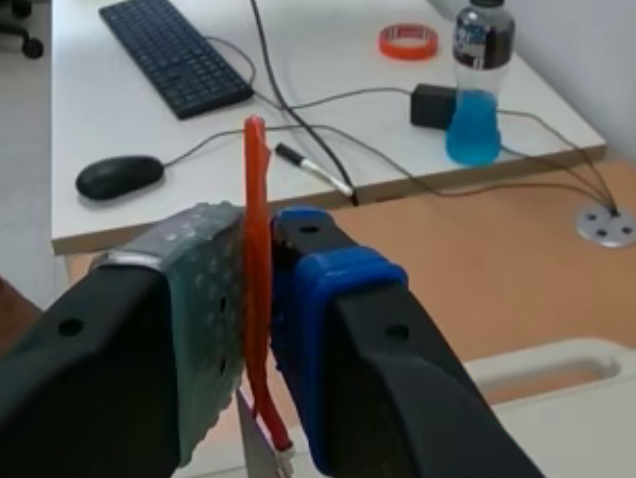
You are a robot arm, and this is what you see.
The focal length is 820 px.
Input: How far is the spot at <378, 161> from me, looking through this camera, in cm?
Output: About 101.8 centimeters from the camera.
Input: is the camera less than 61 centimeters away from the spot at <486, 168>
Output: no
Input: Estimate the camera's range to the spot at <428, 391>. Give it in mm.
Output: Approximately 78 millimeters.
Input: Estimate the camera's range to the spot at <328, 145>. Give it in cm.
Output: Estimated at 105.0 centimeters.
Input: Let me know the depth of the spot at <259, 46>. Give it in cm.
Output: The spot at <259, 46> sits about 126.9 centimeters away.
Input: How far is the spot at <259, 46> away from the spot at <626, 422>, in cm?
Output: approx 95.3 centimeters
